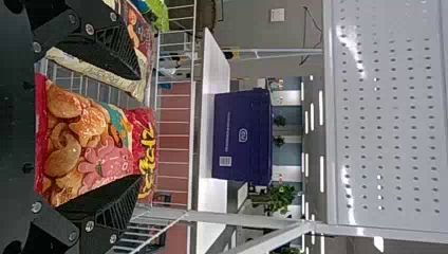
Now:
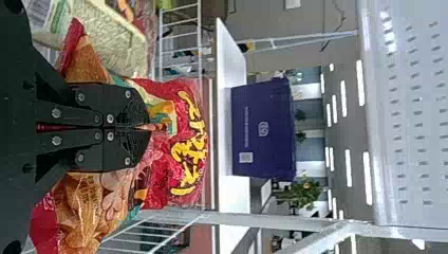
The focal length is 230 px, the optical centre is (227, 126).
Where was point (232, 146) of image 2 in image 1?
[213, 150]
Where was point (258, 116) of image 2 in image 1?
[238, 123]
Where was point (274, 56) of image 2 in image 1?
[257, 65]
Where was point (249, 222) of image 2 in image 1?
[227, 220]
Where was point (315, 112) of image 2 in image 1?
[294, 119]
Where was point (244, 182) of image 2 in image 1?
[222, 185]
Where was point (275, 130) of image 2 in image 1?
[253, 137]
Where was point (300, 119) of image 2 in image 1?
[280, 124]
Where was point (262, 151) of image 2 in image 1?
[240, 156]
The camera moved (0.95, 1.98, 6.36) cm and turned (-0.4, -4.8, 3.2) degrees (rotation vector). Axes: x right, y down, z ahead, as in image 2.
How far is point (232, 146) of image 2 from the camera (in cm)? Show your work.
Match in image 1: (213, 150)
Lens distortion: small
With the camera's turn undone = (213, 150) rotated by (0.4, 4.8, -3.2) degrees = (234, 149)
Parallax in y = 149 - 146 = 3 px, too small to triangulate
Estimated depth ~ 127.0 cm
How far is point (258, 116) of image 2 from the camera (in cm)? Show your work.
Match in image 1: (238, 123)
Lens distortion: small
With the camera's turn undone = (238, 123) rotated by (0.4, 4.8, -3.2) degrees = (257, 120)
Parallax in y = 120 - 116 = 4 px, too small to triangulate
Estimated depth ~ 122.9 cm
